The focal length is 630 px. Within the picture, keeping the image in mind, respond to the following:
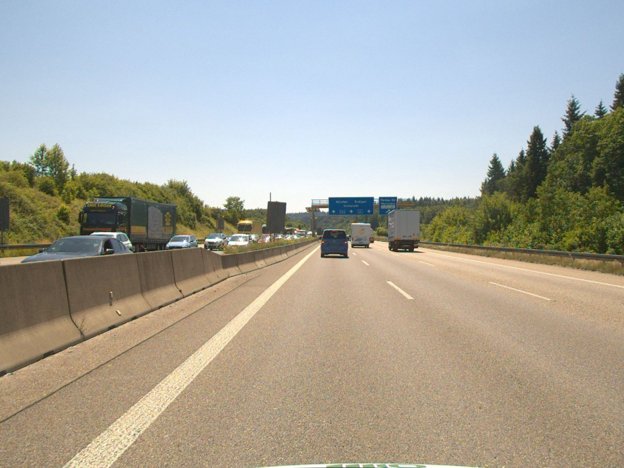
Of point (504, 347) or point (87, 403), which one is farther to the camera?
point (504, 347)

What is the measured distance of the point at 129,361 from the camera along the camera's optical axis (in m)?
7.83

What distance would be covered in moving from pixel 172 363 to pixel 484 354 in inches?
157

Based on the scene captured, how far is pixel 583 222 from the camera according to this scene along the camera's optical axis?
43359 millimetres

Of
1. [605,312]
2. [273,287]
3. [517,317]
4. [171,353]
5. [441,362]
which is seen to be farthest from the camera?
[273,287]

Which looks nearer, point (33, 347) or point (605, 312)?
point (33, 347)

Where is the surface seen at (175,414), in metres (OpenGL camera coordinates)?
(-1.17, -1.48, -5.48)

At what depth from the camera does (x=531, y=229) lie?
5183 cm

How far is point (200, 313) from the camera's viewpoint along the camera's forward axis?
1248 cm

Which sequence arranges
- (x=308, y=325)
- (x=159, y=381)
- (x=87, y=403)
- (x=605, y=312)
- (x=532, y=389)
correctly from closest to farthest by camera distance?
(x=87, y=403) < (x=532, y=389) < (x=159, y=381) < (x=308, y=325) < (x=605, y=312)

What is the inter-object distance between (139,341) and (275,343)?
197cm

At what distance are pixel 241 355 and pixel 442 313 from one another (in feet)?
18.8

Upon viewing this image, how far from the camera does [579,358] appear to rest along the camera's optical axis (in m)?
7.92

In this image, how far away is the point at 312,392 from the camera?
6.21 metres

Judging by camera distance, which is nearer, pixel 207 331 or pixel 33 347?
pixel 33 347

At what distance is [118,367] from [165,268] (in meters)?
7.33

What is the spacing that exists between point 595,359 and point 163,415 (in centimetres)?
547

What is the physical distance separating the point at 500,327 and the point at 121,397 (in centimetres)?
679

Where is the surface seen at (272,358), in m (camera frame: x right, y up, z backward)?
(-0.50, -1.49, -7.92)

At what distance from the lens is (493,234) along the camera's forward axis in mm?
66939

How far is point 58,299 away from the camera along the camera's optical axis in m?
8.88

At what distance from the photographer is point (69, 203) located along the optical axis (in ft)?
227

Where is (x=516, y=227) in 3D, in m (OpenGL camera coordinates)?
(19.20, 0.55, -58.12)
